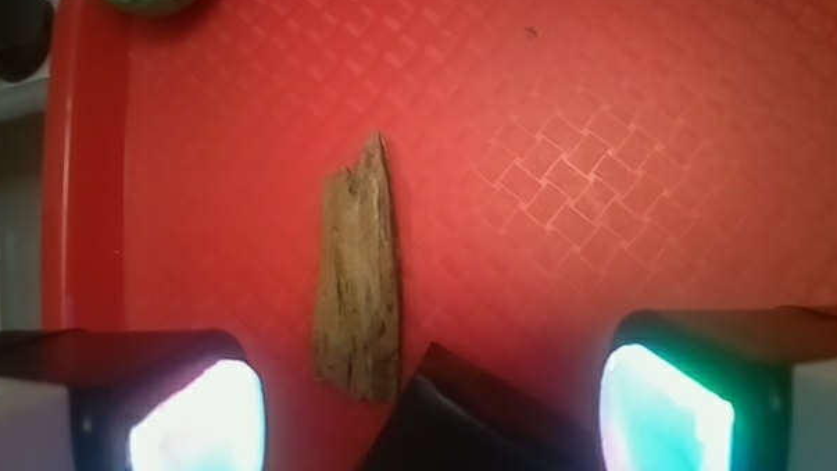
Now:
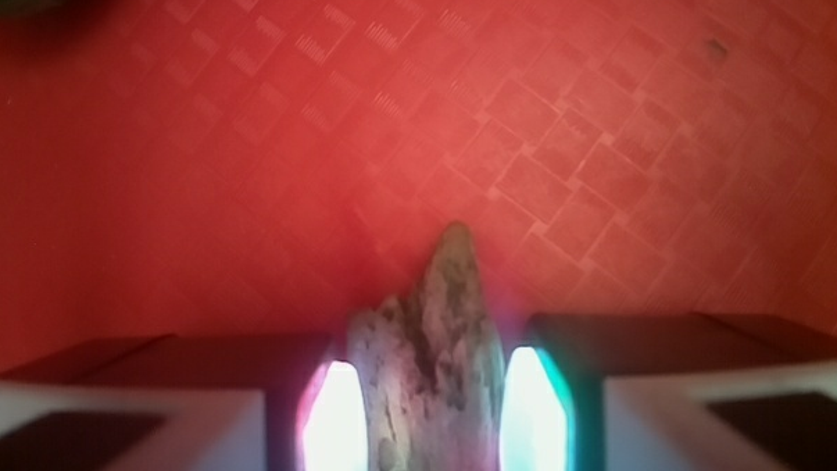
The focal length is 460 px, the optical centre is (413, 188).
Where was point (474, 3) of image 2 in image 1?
[402, 10]
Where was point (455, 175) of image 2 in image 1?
[386, 102]
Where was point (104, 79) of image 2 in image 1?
[202, 52]
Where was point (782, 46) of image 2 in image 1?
[572, 28]
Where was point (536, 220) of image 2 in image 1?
[427, 125]
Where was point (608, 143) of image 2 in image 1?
[468, 84]
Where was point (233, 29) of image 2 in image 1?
[274, 25]
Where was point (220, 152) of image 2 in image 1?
[264, 91]
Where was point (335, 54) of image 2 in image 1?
[327, 38]
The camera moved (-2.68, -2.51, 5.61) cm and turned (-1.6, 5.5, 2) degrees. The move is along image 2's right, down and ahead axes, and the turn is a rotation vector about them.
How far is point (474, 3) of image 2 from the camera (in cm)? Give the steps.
Same point in image 1: (402, 10)
Lens distortion: small
Without the rotation = (402, 10) rotated by (1.6, -5.5, -2) degrees = (351, -5)
Shift in x = 351 - 474 = -123 px
Pixels from centre = 351 - 413 = -62 px
Depth = (focal length * move right - pixels from centre * move ahead) / shift = (460 * (-2.68) - (-62) * 5.61) / (-123) = (-1232.8 - (-347.82)) / (-123) = -884.98 / (-123) = 7.2 cm
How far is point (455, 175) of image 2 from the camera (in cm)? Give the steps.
Same point in image 1: (386, 102)
Lens distortion: small
Without the rotation = (386, 102) rotated by (1.6, -5.5, -2) degrees = (338, 89)
Shift in x = 338 - 455 = -117 px
Pixels from centre = 338 - 413 = -75 px
Depth = (focal length * move right - pixels from centre * move ahead) / shift = (460 * (-2.68) - (-75) * 5.61) / (-117) = (-1232.8 - (-420.75)) / (-117) = -812.05 / (-117) = 6.9 cm
